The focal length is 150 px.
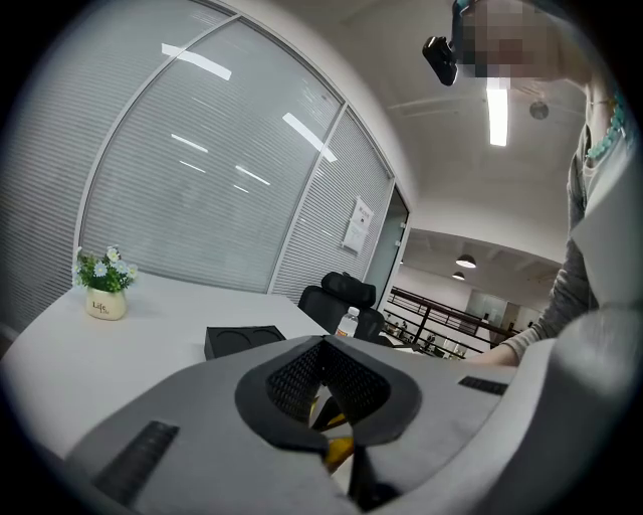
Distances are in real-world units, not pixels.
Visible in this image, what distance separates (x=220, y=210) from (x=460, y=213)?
314.8 centimetres

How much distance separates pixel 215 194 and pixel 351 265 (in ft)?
4.23

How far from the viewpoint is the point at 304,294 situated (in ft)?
3.22

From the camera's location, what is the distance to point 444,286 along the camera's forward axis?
172.67 inches

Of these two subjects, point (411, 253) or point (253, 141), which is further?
point (411, 253)

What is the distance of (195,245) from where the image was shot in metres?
0.64

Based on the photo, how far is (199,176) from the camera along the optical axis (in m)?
0.57

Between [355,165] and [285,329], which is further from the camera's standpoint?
[355,165]

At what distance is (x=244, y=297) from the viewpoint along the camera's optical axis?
2.480 feet

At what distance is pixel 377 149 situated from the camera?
1.39m

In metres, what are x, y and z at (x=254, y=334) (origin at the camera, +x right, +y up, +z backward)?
(-0.181, -0.203, -0.363)

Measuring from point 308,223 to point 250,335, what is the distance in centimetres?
86.0

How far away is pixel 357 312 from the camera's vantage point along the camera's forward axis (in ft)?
1.84

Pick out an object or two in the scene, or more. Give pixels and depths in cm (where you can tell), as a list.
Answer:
- flower pot [103,305]
- sheet [354,226]: 140.5 cm

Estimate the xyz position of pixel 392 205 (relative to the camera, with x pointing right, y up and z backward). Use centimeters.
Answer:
(117.9, 89.5, -234.9)

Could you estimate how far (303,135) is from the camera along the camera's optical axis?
86.2cm

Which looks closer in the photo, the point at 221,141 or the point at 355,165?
the point at 221,141

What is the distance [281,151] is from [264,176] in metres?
0.20
